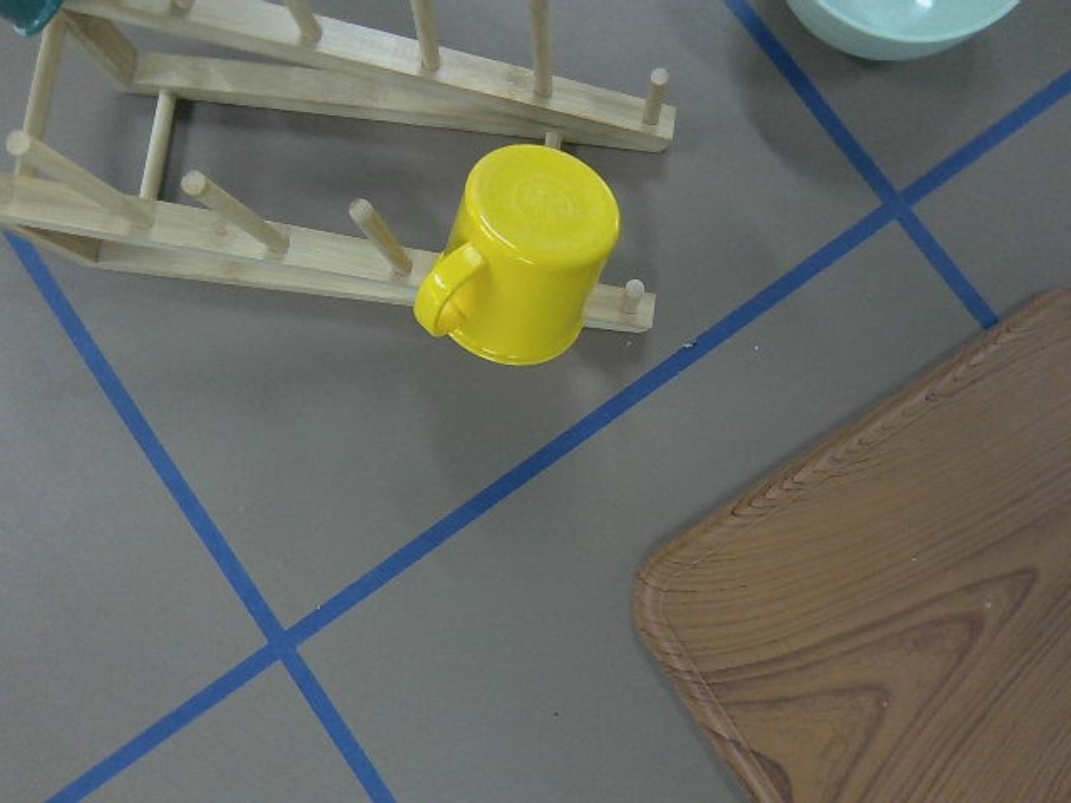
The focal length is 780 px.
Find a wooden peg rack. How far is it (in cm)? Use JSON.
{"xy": [251, 251], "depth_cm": 35.2}
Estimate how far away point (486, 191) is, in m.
0.310
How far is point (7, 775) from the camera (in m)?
0.400
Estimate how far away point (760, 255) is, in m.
0.417
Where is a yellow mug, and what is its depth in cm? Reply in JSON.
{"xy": [519, 251], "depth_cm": 30.1}
